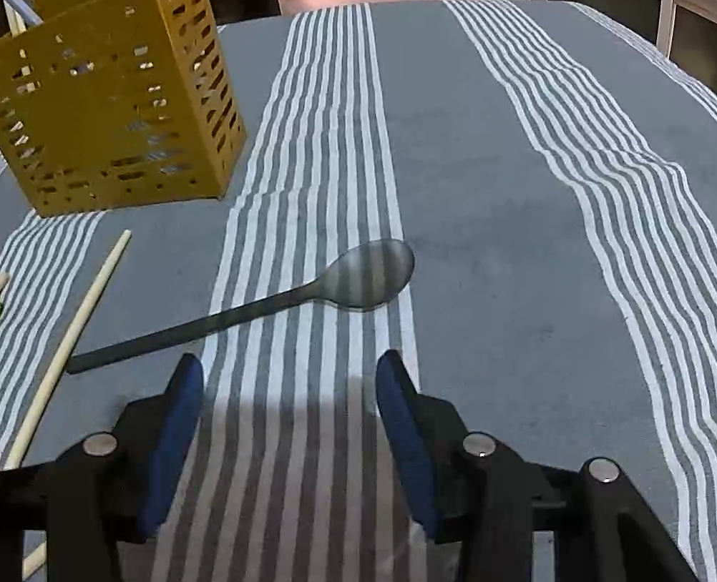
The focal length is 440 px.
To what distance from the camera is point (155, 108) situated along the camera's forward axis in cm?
19.6

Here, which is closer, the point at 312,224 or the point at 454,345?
the point at 454,345

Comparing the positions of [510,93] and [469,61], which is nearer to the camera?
[510,93]

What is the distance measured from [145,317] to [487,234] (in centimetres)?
16.4

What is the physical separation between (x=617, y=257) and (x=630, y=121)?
136 mm

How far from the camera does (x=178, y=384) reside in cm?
9.9

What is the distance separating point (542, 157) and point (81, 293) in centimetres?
26.7

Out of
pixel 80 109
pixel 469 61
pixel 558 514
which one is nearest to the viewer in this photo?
pixel 558 514

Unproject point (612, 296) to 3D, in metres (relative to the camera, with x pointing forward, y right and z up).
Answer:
(0.170, 0.112, -0.005)

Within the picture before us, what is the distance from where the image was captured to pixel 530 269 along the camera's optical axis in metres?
0.185

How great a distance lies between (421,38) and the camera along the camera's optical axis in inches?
14.23

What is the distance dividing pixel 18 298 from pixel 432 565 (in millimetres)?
252

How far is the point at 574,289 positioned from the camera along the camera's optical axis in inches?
6.89

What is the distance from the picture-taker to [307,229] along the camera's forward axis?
0.214 metres

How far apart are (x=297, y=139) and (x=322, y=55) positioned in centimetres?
14.7

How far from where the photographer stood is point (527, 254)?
0.623ft

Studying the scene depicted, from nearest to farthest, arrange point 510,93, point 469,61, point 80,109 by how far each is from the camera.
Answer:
point 80,109 < point 510,93 < point 469,61

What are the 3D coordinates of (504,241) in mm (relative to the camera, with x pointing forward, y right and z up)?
(196, 68, 22)

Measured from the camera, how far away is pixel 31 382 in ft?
0.542

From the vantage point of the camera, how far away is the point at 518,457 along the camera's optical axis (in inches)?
3.12

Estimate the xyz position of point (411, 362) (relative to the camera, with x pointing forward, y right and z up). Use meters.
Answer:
(0.164, 0.020, -0.027)

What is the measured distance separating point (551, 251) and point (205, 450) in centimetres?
16.7

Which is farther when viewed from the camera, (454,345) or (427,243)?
(427,243)
